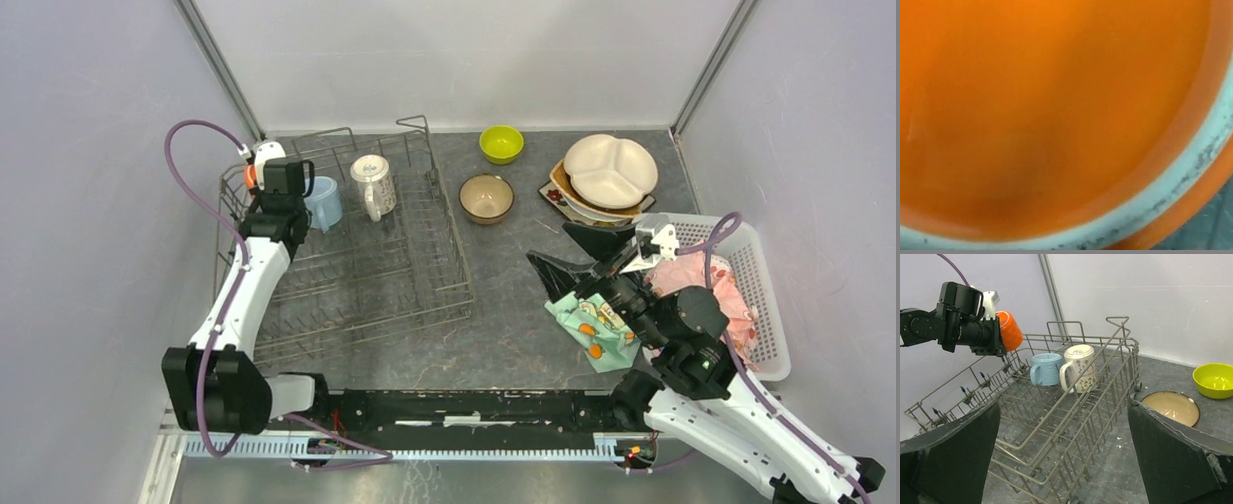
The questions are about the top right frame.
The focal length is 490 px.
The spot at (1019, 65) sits 85 mm from the camera.
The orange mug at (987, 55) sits 85 mm from the camera.
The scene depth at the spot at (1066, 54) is 86 mm.
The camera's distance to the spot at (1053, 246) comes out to 79 mm.
